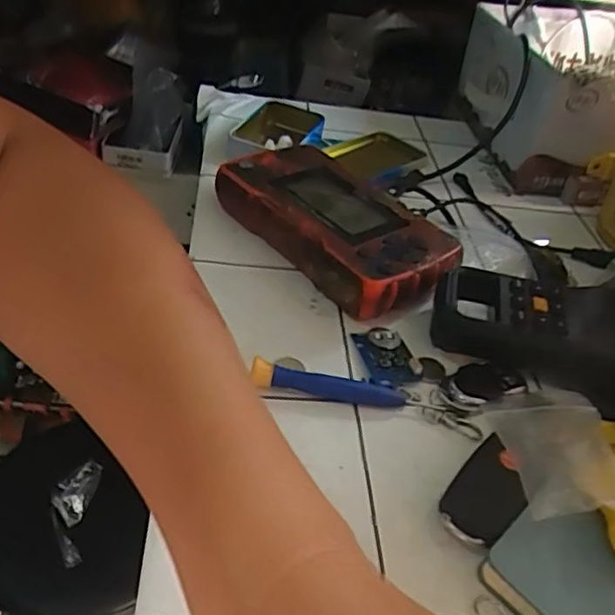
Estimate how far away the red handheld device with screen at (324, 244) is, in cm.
44.3
